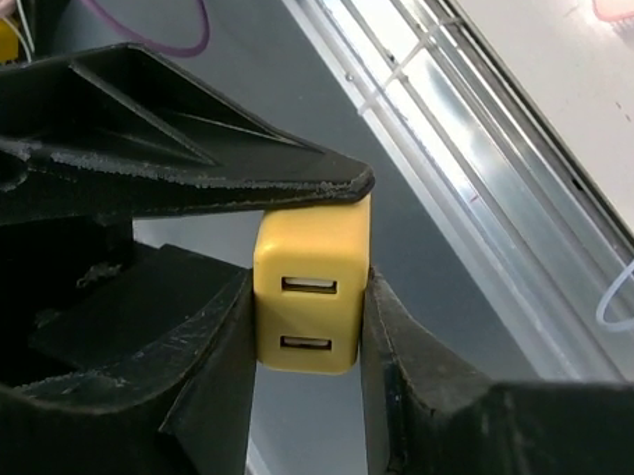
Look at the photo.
distance camera to point 631,121: 264mm
range point 397,31 to point 268,61: 132mm
farthest of point 397,31 and point 289,305: point 397,31
